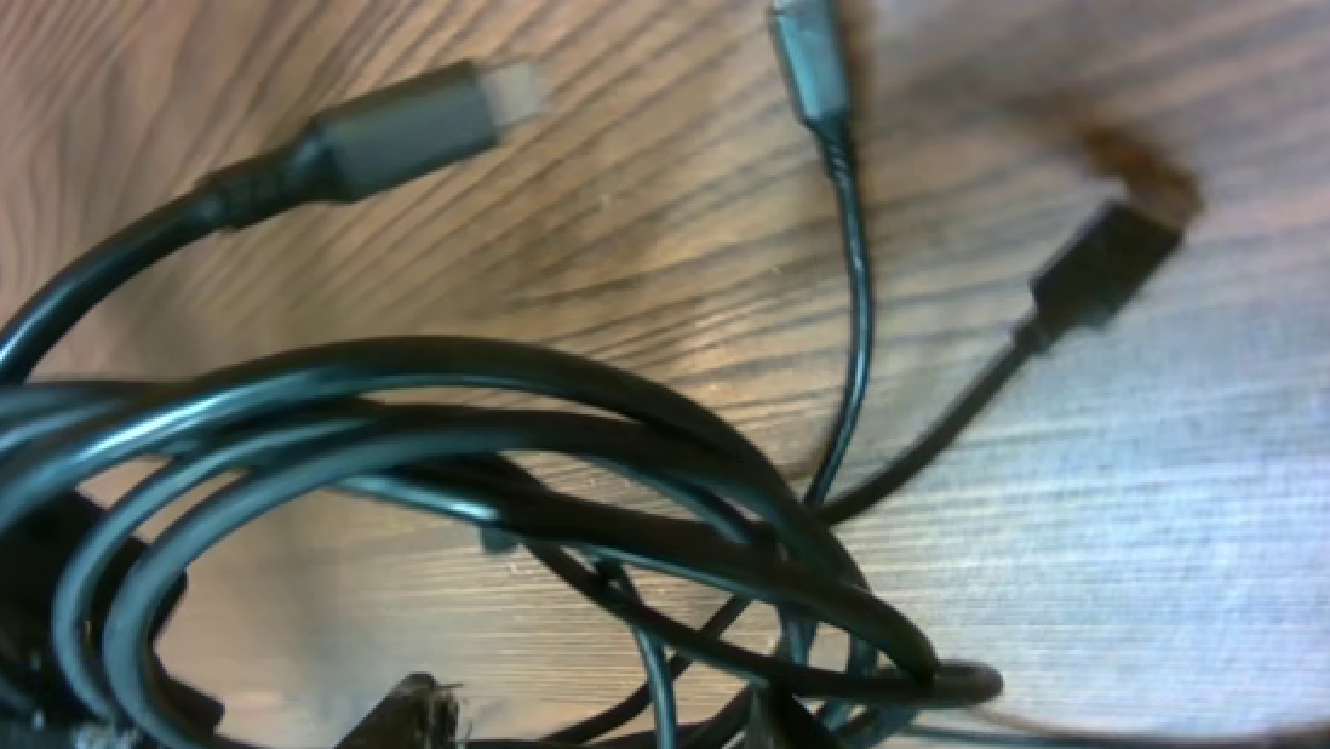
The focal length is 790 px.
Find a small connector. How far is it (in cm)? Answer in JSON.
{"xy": [1127, 243], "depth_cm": 15.4}
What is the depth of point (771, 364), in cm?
20.3
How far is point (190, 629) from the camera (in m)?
0.48
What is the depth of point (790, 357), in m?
0.20
